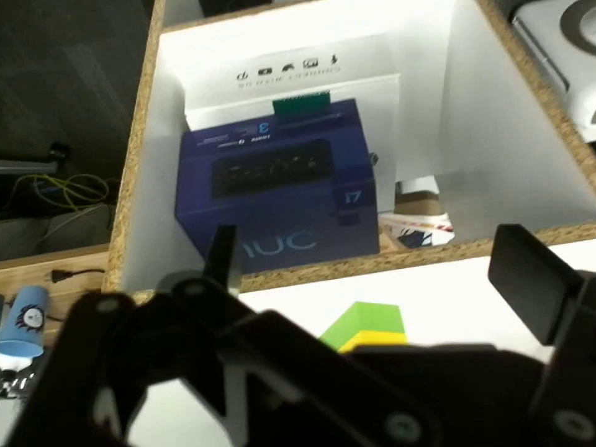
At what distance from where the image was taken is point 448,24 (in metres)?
0.519

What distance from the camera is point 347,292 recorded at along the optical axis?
302 millimetres

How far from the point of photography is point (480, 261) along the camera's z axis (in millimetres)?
287

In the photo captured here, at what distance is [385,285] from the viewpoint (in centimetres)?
29.9

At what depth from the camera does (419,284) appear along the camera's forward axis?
302 millimetres

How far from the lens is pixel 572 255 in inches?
11.24

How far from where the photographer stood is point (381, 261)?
297mm
